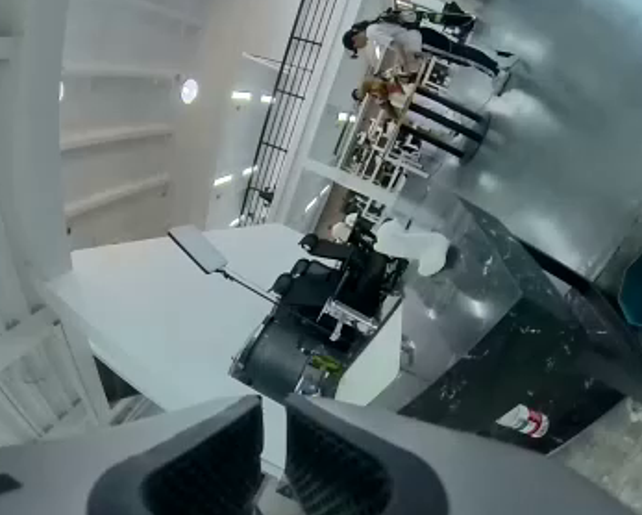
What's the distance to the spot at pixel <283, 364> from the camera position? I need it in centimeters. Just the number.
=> 200
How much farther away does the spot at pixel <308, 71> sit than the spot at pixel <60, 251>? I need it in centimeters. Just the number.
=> 435
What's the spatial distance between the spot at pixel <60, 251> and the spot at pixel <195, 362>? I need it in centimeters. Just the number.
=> 130
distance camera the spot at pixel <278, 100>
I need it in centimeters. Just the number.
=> 639
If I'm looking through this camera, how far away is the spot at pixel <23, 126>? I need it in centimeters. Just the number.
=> 94
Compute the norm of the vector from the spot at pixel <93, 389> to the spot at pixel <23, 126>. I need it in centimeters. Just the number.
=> 299
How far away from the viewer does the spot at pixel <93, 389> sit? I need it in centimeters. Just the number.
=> 246
